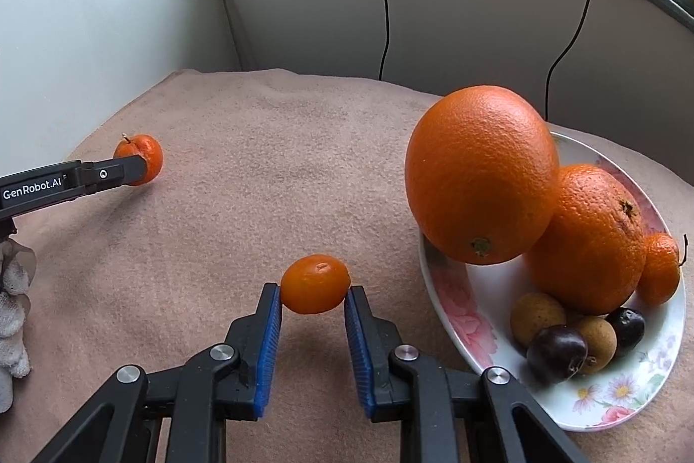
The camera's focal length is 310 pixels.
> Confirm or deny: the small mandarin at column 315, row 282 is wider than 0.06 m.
no
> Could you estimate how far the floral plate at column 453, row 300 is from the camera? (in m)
0.109 m
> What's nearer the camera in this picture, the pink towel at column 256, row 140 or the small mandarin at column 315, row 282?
the small mandarin
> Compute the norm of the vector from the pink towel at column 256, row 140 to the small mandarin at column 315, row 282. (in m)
0.157 m
